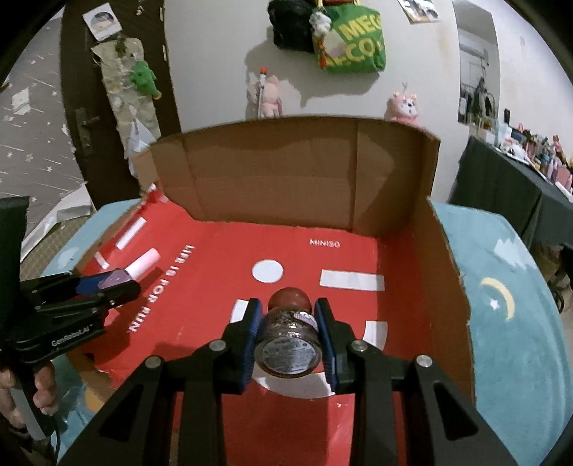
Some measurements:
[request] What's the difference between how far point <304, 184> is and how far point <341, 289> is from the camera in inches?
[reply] about 1.3 in
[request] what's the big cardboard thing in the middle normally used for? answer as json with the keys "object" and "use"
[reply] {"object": "cardboard box", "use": "storing or carrying things"}
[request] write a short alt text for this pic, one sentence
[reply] A black gripper holds a small round shiny object over an open cardboard box with a red inside.
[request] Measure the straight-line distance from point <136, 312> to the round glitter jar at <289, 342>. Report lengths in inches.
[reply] about 8.0 in
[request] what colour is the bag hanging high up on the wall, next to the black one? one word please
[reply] green
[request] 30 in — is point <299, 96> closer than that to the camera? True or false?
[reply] false
